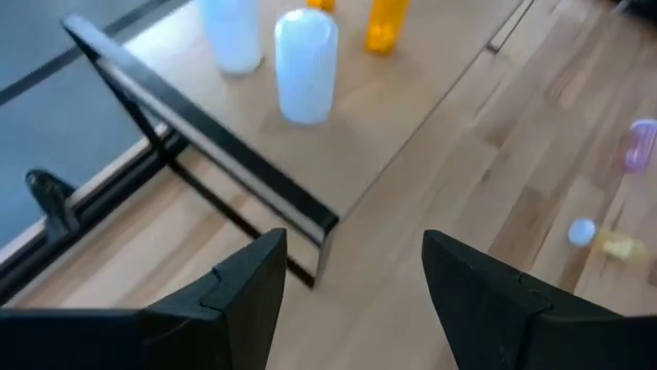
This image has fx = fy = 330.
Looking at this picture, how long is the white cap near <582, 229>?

31 millimetres

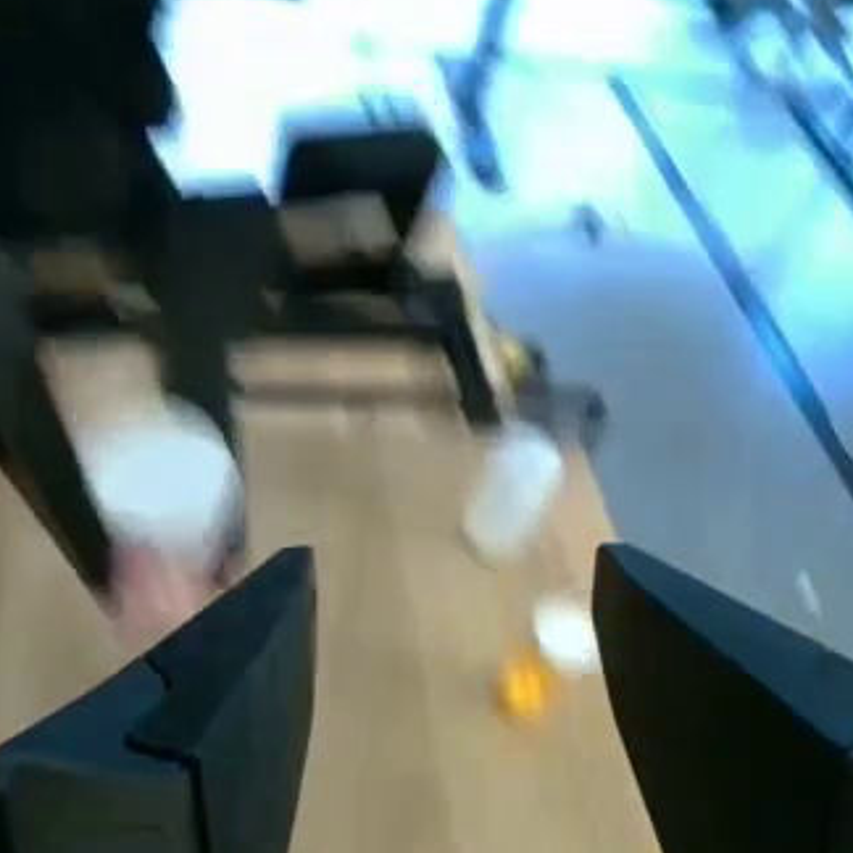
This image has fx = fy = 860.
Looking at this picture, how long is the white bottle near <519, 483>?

65 millimetres

